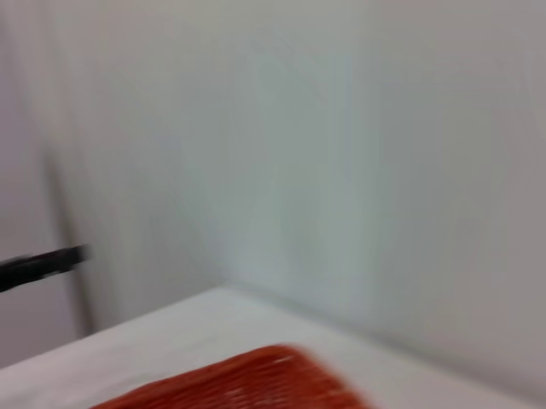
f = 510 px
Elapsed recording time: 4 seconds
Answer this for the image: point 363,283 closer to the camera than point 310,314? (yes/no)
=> Yes
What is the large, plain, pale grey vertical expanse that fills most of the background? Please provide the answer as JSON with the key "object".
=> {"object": "wall"}
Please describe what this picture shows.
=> The picture is a blurry view of a red, basket-like object on a white surface in front of pale grey walls, with a dark object protruding from the left edge.
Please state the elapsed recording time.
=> 4 seconds
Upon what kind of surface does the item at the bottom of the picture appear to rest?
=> The red item appears to rest on a white, flat surface.
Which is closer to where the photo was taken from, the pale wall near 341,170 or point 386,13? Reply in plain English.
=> Weighing the pale wall near 341,170 against point 386,13 for camera distance, the nearer is point 386,13.
